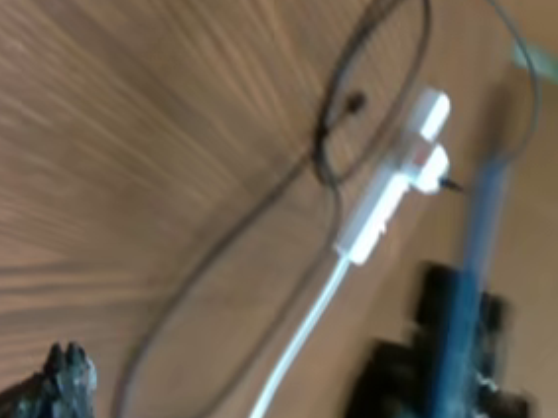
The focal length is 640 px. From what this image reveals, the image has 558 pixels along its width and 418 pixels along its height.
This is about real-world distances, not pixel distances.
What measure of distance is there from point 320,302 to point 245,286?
225 millimetres

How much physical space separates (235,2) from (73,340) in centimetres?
19.0

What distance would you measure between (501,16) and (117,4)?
707mm

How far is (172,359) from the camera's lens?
1.572 ft

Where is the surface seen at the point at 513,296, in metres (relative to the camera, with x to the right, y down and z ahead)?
(0.382, 0.145, 1.007)

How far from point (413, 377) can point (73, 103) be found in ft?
0.686

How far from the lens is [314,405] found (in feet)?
3.435

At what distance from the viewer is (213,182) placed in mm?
394

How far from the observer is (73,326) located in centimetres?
35.0

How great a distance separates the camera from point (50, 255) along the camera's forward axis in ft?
1.001

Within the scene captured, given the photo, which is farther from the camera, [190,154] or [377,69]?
[377,69]

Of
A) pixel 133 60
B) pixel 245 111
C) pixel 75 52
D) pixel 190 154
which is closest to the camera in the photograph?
pixel 75 52

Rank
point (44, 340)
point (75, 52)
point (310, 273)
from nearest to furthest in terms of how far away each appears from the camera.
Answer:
point (75, 52), point (44, 340), point (310, 273)

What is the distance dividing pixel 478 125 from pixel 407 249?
25.0 centimetres

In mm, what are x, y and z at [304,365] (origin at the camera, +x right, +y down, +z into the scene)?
(37, 203, 852)

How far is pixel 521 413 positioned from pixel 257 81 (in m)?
0.238

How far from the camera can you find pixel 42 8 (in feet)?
0.758

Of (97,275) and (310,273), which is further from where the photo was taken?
(310,273)

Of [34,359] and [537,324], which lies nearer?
[34,359]

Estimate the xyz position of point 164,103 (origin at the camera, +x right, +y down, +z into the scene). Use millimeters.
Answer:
(-52, -50, 315)

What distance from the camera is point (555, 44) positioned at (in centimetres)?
97.5

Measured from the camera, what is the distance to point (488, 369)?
32.8 cm

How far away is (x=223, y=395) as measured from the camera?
0.614m
